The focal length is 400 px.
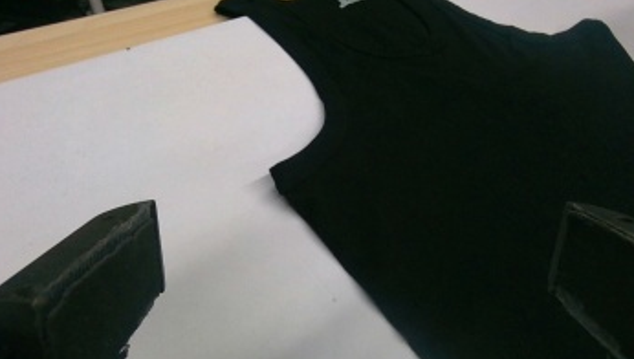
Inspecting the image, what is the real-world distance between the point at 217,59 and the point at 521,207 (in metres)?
0.246

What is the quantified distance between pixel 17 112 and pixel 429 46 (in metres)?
0.320

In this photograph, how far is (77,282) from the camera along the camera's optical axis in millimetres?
61

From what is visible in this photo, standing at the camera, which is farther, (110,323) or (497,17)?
(497,17)

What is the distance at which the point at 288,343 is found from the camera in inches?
7.25

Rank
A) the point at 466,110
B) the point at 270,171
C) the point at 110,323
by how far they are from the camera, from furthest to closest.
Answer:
1. the point at 466,110
2. the point at 270,171
3. the point at 110,323

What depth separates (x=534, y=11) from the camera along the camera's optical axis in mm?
431

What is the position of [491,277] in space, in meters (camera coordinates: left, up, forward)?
(-0.096, -0.054, 0.215)

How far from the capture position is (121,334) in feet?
0.240

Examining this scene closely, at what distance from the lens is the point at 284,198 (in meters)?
0.235

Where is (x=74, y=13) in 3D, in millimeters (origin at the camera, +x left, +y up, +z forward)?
(867, 593, 1434)

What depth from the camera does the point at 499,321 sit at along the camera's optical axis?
0.199m

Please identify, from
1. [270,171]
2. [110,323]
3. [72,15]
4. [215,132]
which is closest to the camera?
[110,323]

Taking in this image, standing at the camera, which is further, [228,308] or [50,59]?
[50,59]

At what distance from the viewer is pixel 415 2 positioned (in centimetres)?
40.4

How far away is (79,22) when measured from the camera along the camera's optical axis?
0.365 metres

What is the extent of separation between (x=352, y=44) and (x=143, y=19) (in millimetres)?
200

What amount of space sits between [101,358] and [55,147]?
22.1 cm

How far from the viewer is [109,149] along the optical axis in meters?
0.247

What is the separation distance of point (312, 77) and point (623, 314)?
0.268 meters

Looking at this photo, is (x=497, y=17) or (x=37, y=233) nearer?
(x=37, y=233)

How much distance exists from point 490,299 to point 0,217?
263 mm

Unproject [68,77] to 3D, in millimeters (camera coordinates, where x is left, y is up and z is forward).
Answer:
(176, 72, 284)
